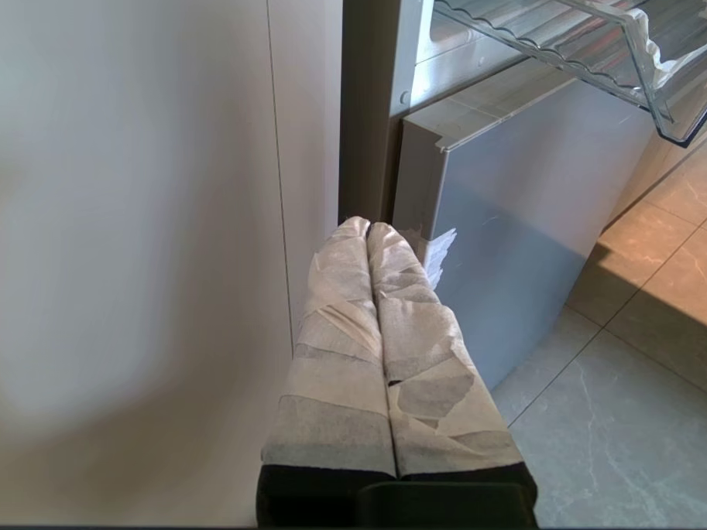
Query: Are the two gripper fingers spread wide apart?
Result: No, they're closed up against each other.
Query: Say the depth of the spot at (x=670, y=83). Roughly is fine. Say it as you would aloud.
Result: Thirty-seven centimetres
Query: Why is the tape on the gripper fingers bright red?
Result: It isn't red, the tape on the fingers is off-white.
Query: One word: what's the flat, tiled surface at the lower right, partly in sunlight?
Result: Floor
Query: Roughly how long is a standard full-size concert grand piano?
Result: A concert grand is roughly 2.7 m long.
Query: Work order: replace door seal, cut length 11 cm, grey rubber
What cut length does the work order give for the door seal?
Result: The cut length is 11 cm.
